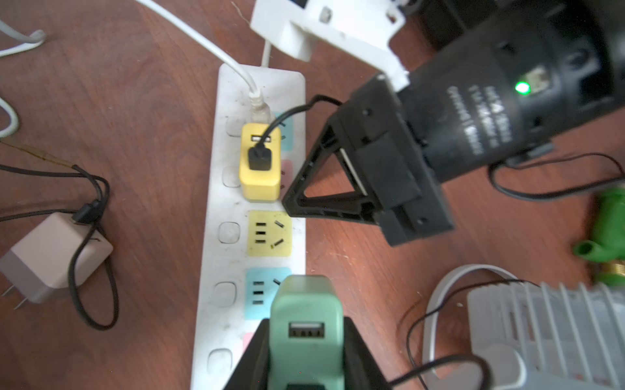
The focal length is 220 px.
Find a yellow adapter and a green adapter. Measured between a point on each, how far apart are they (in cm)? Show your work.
Yellow adapter: at (259, 182), depth ≈ 13.9 cm
Green adapter: at (307, 307), depth ≈ 7.3 cm
Difference in the image plane ≈ 5.3 cm
Depth difference = 13.9 − 7.3 = 6.6 cm
Total distance = √(difference in the image plane² + depth difference²) = √(5.3² + 6.6²) = 8.5 cm
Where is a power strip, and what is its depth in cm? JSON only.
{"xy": [244, 263], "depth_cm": 16.2}
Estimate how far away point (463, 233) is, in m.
0.231
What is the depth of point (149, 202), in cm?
18.9
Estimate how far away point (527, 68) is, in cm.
8.0
